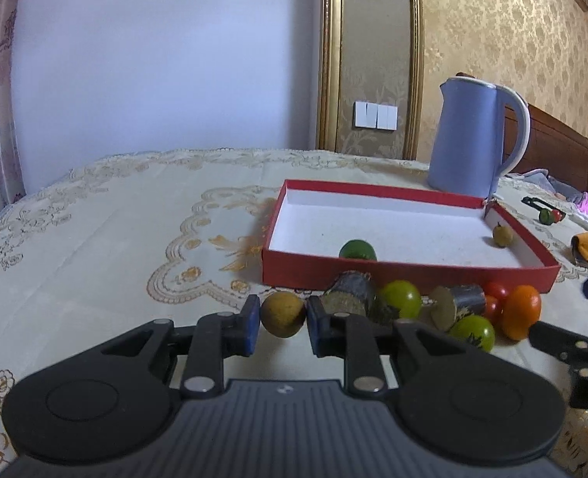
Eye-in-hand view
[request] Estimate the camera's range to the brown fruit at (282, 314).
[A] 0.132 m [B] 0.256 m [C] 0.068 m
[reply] [A]
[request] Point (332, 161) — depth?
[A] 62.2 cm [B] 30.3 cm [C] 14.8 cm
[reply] [A]
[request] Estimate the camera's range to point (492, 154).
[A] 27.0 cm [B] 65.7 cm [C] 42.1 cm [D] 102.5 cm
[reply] [C]
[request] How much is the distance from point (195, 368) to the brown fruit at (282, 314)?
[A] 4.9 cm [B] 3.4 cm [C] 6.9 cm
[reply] [C]
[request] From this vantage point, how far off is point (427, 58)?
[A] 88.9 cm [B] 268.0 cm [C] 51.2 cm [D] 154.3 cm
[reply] [A]
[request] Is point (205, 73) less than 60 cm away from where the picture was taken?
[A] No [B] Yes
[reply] [A]
